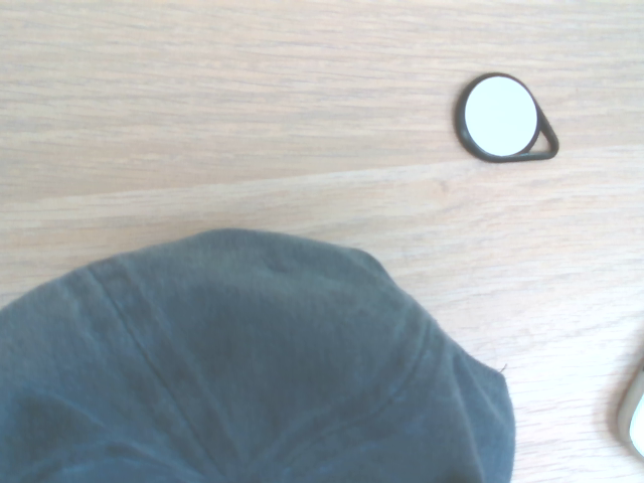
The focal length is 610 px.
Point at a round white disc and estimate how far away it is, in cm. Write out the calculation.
Pixel: (499, 106)
Opposite edges: (501, 76), (501, 155)
Span in pixels = 155 - 76 = 79 px
Actual span ≈ 3.0 cm
Depth = focal length × actual span / span in pixels = 610 × 3.0 / 79 = 23.2 cm
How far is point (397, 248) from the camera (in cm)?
22.6
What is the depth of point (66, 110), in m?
0.201
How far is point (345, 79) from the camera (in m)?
0.223
